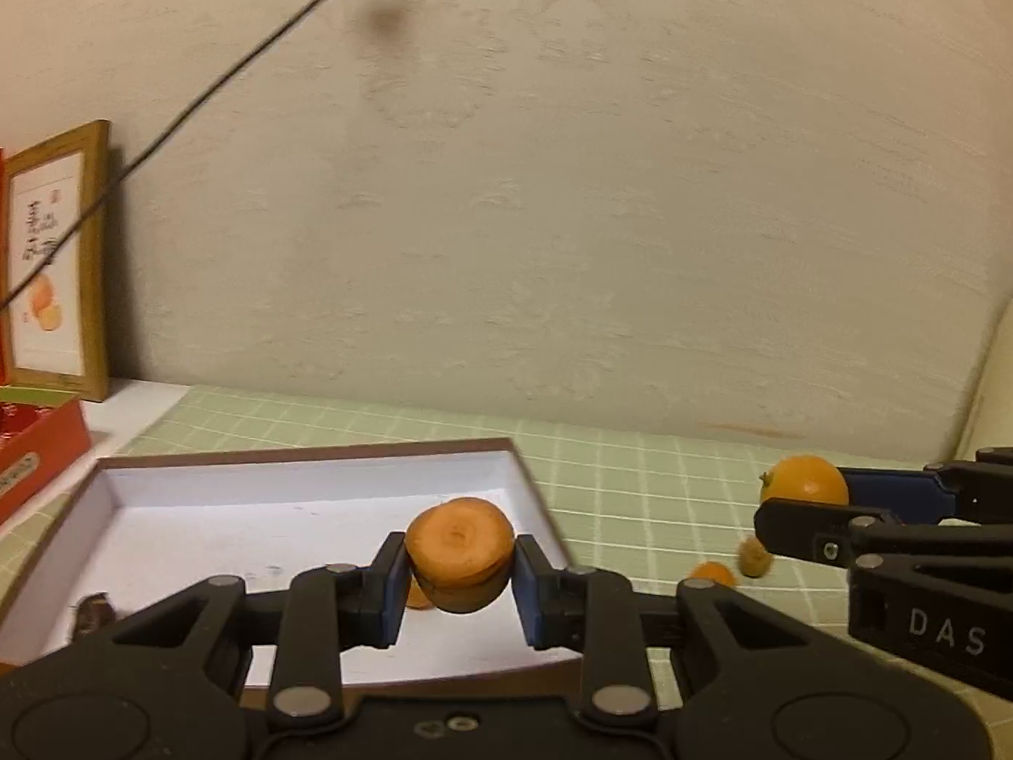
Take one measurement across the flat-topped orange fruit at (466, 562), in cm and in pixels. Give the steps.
True size ≈ 3.2 cm
Opposite edges: (444, 502), (484, 607)
Size in the image = √((484 − 444)² + (607 − 502)²) = 112 px
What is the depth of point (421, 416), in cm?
52.6
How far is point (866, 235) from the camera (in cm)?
40.3
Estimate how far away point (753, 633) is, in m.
0.079
